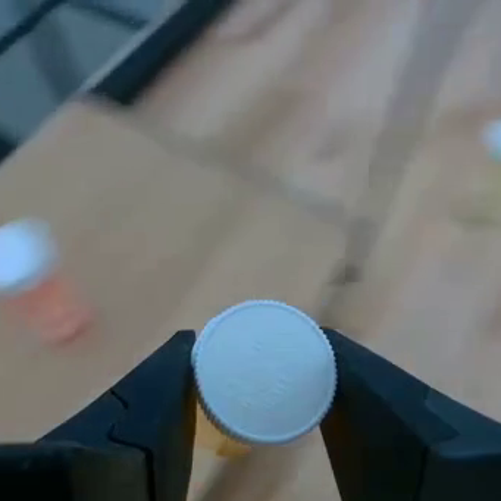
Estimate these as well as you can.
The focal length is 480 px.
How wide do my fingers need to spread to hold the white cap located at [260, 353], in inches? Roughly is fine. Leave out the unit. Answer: 1
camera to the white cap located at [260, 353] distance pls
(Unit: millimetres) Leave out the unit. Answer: 88
